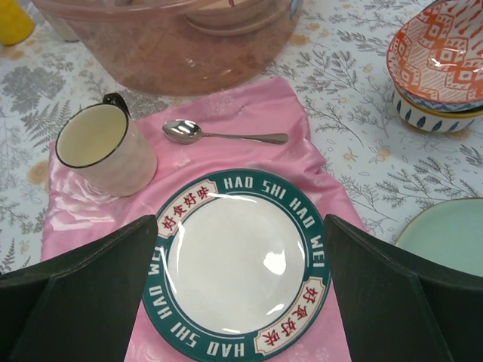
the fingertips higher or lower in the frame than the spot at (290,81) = lower
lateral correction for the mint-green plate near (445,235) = right
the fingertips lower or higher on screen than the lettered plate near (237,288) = higher
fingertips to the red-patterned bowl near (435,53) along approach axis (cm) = 22.4
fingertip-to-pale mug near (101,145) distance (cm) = 26.3
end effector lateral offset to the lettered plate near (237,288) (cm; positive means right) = -0.3
